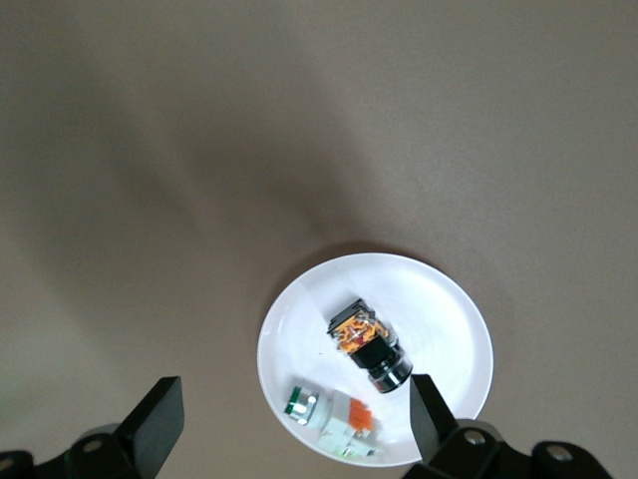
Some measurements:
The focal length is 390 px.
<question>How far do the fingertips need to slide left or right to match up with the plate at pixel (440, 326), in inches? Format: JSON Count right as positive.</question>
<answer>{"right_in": 4}</answer>
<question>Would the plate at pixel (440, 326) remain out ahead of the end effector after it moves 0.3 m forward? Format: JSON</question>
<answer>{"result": false}</answer>
